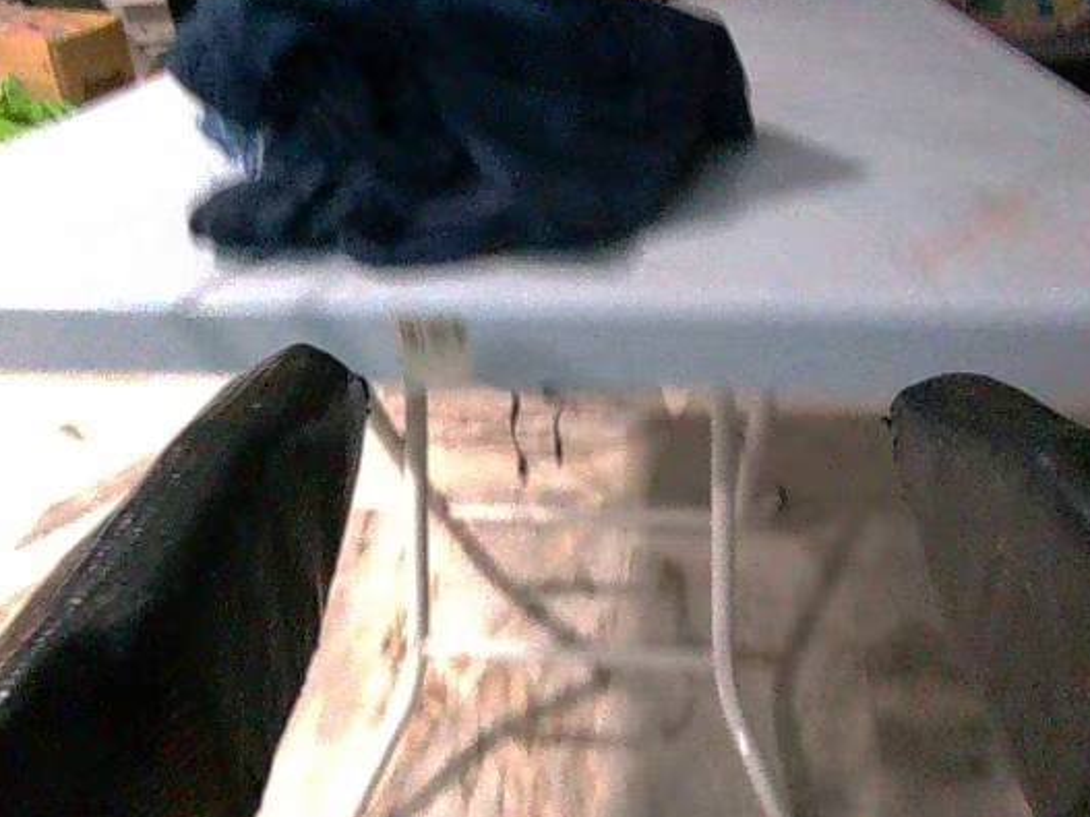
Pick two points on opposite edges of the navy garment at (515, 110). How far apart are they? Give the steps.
True size ≈ 27.6 cm
Edge pixels: (214, 110), (747, 110)
Size in pixels = 747 - 214 = 533 px
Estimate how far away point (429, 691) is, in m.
1.017
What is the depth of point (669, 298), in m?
0.338
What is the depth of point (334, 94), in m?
0.383
